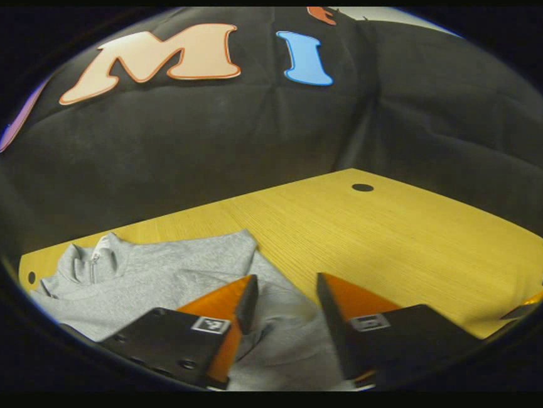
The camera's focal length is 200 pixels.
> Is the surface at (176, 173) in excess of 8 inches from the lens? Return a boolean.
true
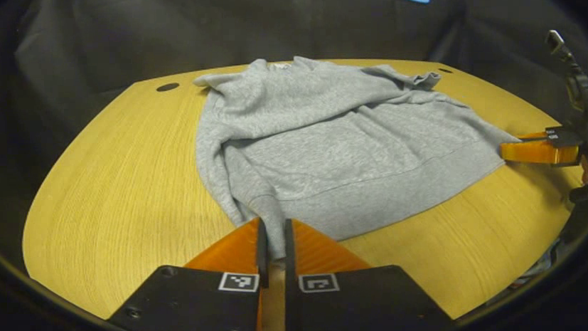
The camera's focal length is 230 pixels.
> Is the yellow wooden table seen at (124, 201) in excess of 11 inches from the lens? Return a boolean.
false
